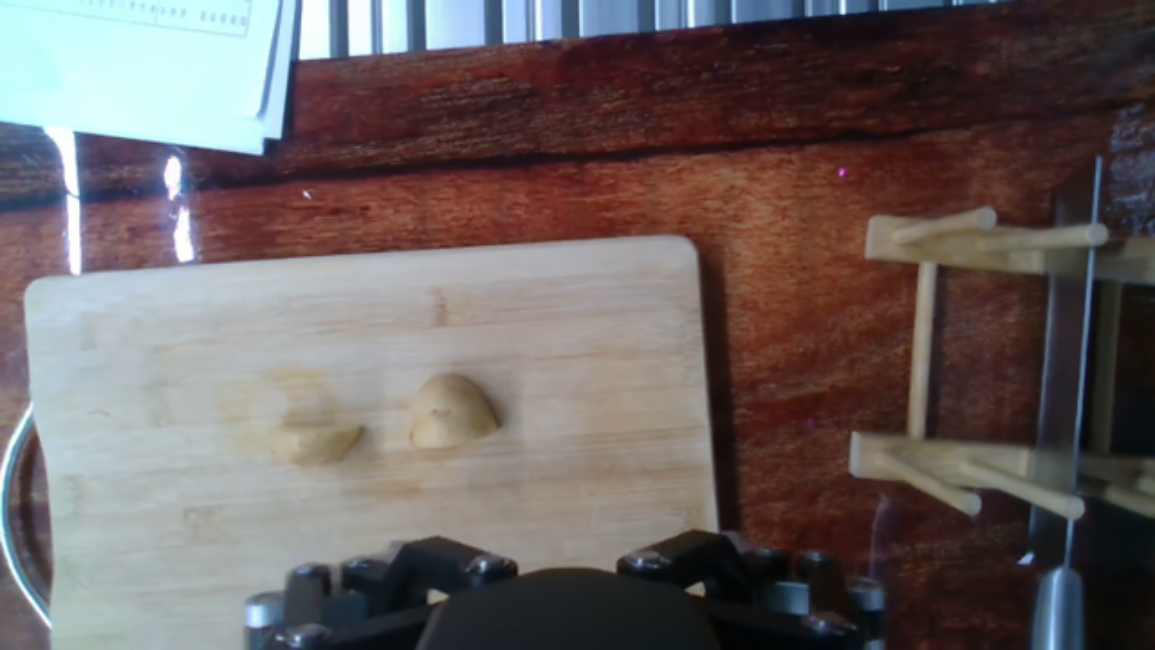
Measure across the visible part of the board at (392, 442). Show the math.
Real size ≈ 32.7 cm
Edges: (48, 468), (708, 420)
Size in the image = √((708 - 48)² + (468 - 420)²) = 662 px
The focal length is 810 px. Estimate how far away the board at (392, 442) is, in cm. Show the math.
Depth = focal length · real size / size in the image = 810 · 32.7 / 662 = 40.0 cm
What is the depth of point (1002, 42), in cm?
42.7
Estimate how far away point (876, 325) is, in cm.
42.5
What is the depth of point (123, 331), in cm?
40.3
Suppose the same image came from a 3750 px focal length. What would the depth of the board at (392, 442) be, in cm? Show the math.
Depth = focal length · real size / size in the image = 3750 · 32.7 / 662 = 185.2 cm
